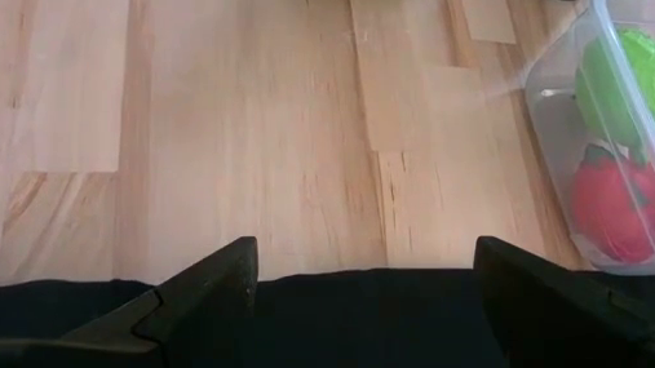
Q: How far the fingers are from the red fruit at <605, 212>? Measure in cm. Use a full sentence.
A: The separation between the fingertips and the red fruit at <605, 212> measures 19.2cm.
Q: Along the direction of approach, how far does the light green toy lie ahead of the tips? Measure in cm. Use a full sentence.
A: Only counting the approach direction, the light green toy is forward of the fingertip plane by 14.1cm.
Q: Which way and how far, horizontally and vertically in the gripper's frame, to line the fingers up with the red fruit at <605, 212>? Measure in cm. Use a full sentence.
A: The alignment correction needed for the red fruit at <605, 212> in gripper coordinates is 14.3cm to the right and 4.4cm down.
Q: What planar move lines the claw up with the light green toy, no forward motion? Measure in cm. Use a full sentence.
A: To aim the arm at the light green toy, jog it 16.2cm to the right and 3.7cm up.
